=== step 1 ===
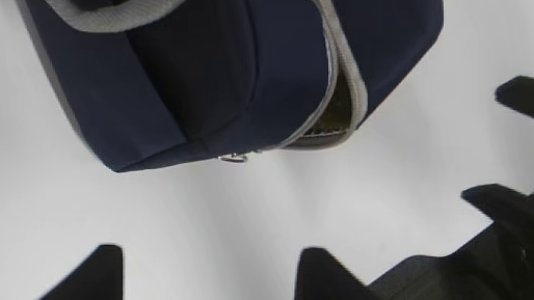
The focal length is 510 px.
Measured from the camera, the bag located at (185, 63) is 224 mm away.
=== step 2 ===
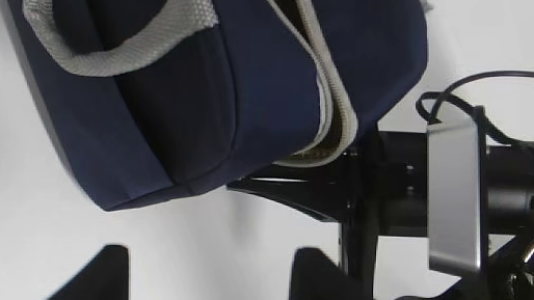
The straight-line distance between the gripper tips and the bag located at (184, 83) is 115 mm.
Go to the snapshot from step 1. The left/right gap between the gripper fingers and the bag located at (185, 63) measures 12 mm left.
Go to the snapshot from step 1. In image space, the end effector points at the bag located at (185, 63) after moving up.
